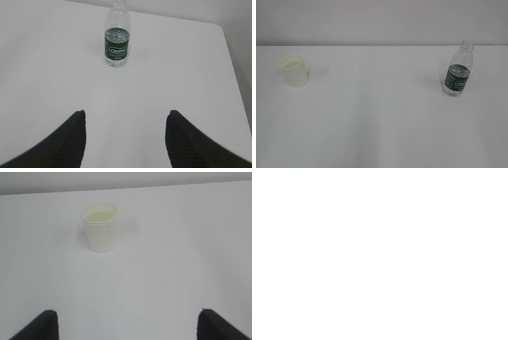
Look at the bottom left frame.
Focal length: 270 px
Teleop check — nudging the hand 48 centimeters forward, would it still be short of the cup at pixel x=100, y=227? No
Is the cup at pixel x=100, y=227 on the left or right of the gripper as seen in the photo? Left
